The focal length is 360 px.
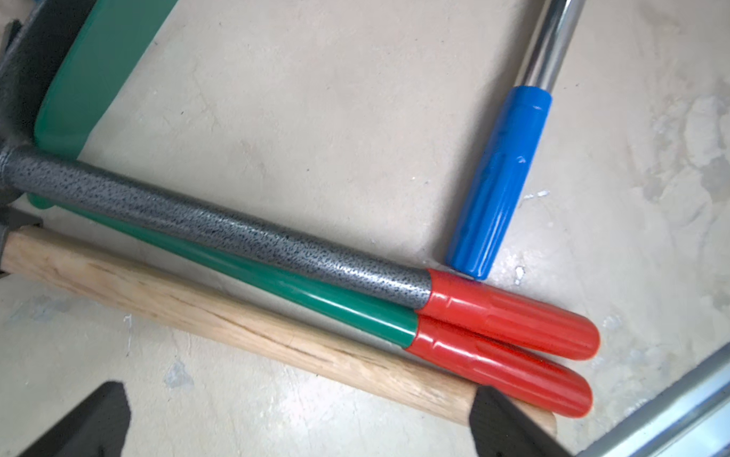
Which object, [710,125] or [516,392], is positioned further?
[710,125]

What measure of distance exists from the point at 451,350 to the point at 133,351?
191 mm

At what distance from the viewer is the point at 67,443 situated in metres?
0.07

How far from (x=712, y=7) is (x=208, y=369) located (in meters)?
0.41

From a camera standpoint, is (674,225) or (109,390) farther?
(674,225)

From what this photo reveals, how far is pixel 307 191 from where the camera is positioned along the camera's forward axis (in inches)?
8.91

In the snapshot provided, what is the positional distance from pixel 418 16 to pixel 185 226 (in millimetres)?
194

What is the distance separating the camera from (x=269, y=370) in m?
0.23

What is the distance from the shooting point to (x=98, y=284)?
0.583ft

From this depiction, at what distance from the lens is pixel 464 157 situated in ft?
0.81

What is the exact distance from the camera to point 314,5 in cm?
22.3

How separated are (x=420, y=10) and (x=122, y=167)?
0.710 ft

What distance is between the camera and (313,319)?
229mm

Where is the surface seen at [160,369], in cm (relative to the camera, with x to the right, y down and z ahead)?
(-12.7, 8.1, 21.0)

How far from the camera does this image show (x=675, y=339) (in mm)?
278

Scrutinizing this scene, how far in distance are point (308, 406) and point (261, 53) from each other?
213mm

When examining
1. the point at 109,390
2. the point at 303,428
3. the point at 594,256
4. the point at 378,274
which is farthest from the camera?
the point at 594,256

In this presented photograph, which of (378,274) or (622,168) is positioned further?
(622,168)

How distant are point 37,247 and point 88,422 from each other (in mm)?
158

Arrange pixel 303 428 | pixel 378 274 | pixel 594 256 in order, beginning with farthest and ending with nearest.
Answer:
pixel 594 256
pixel 303 428
pixel 378 274

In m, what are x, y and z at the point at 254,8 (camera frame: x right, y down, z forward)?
(-0.072, -0.134, 0.215)

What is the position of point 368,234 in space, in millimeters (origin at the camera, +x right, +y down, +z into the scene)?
(0, 3, 236)

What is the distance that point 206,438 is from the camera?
0.22m
